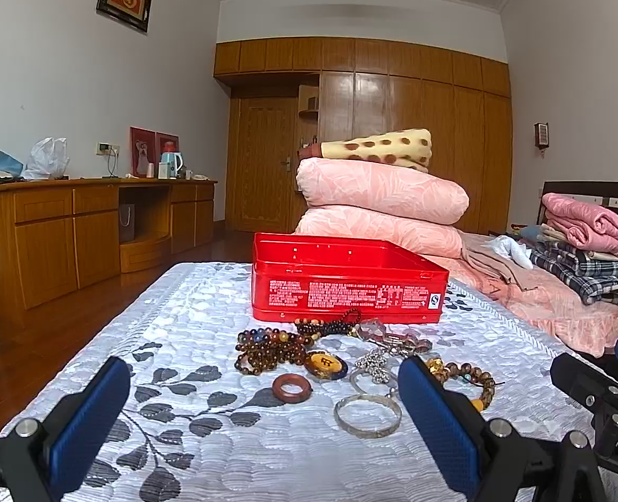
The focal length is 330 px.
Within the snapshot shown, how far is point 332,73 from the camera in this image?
134.88 inches

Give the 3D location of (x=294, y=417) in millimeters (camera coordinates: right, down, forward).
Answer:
(-8, 115, 205)

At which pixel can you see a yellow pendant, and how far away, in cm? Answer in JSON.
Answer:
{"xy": [326, 364], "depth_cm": 26.8}

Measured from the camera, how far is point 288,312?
364 millimetres

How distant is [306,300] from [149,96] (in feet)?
9.68

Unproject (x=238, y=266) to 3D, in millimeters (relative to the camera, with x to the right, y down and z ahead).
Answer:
(-129, 28, 593)

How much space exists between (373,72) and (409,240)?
118.28 inches

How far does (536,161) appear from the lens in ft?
8.71

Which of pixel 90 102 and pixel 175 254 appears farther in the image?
pixel 175 254

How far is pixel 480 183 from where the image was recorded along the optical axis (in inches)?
131.98

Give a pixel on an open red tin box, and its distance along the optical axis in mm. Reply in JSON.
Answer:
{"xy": [347, 287], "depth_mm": 370}

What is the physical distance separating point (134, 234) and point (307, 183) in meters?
1.56

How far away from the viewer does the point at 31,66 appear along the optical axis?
3.922 feet

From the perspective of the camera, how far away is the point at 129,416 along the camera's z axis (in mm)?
171

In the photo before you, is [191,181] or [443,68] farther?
[443,68]

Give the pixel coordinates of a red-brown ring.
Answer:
[291, 388]

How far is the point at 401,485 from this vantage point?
14.4 cm

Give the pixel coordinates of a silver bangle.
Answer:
(368, 416)

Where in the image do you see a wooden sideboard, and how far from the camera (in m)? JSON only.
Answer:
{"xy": [93, 229], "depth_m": 1.532}

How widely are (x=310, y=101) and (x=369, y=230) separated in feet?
10.19

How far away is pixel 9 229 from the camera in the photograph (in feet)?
3.29
